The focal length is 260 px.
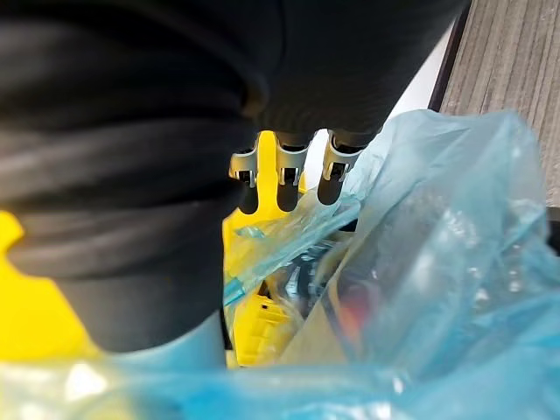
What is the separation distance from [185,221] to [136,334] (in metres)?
0.031

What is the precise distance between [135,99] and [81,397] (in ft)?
0.316

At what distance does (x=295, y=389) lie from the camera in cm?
14.5

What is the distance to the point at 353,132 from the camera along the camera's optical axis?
3.58 inches

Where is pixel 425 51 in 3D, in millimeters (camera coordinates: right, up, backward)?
(35, 39, -61)

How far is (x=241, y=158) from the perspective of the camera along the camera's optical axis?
0.463 ft

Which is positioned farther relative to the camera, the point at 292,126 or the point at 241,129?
the point at 292,126

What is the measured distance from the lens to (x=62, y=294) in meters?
0.056

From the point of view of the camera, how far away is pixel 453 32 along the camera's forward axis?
653 millimetres

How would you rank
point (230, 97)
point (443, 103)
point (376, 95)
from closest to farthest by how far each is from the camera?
point (230, 97) < point (376, 95) < point (443, 103)

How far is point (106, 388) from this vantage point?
0.071 m

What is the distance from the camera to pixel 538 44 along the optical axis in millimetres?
542

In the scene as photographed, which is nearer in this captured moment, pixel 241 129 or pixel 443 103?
pixel 241 129

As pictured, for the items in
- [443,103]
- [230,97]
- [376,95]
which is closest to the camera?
[230,97]

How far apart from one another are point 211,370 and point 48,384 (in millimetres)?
108

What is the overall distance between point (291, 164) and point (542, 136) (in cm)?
62.8

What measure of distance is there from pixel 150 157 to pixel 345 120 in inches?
2.40

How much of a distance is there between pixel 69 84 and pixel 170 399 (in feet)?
0.247

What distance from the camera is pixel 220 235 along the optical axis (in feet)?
0.215

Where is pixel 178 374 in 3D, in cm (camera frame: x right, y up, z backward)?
(-2.5, -4.0, -6.9)

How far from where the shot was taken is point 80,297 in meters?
0.055

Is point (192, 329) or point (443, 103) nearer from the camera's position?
point (192, 329)

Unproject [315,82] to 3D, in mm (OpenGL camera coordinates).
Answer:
(10, 34, -64)
